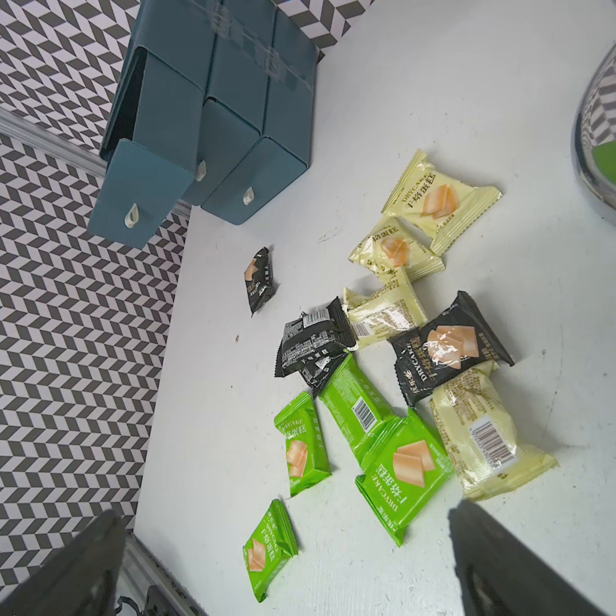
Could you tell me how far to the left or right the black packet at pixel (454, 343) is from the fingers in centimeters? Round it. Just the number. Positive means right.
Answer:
12
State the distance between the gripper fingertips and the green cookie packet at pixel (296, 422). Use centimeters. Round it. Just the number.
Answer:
25
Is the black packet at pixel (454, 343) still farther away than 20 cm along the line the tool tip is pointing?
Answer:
no
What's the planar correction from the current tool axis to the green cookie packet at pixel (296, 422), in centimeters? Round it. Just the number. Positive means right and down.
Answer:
3, 15
